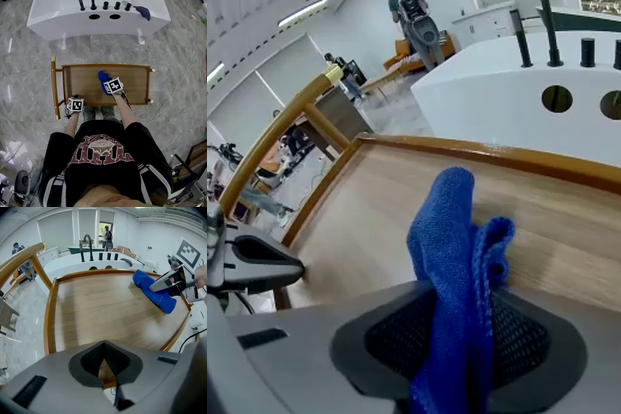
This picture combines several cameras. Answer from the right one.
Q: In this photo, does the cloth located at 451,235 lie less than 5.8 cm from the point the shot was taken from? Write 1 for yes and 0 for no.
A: 0
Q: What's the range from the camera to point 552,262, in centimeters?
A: 8.4 cm
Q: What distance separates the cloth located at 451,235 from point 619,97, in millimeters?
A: 670 mm
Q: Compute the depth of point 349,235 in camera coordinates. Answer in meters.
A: 0.215 m
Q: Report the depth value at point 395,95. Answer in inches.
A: 117.2 in
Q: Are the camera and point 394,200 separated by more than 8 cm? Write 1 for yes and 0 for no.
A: 1
